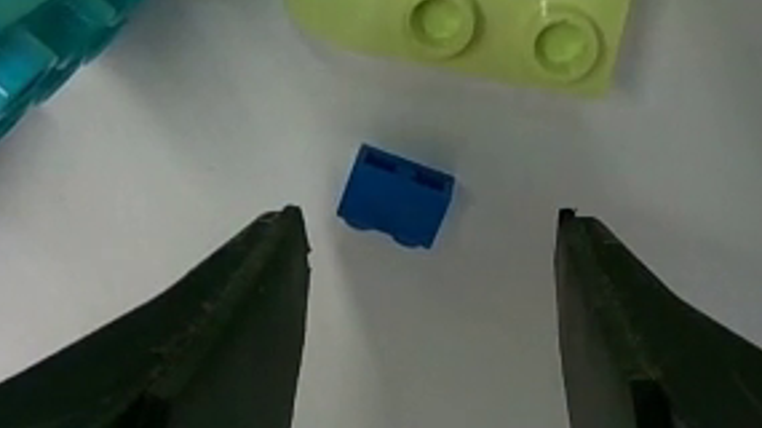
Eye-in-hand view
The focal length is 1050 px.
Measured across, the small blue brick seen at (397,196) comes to 15 mm.
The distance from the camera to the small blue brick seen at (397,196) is 159 mm.
